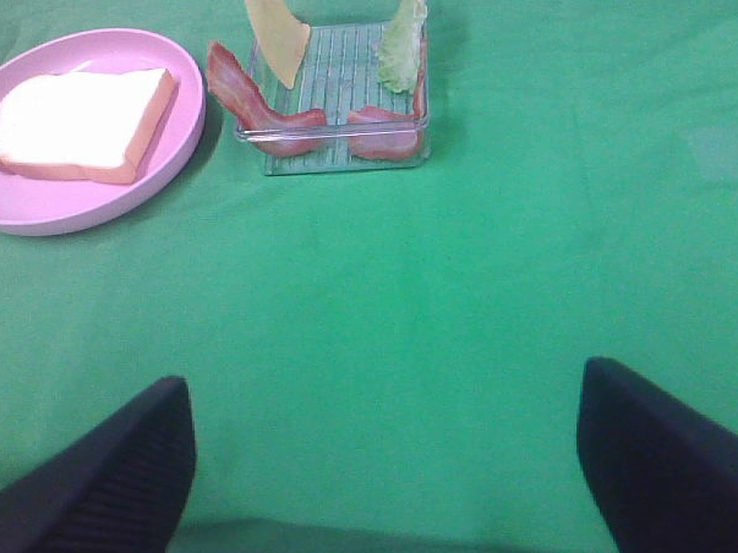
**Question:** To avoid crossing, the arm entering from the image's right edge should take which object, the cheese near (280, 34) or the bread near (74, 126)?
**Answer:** The cheese

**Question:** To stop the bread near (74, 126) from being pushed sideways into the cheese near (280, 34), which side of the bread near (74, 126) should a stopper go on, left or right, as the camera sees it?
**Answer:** Right

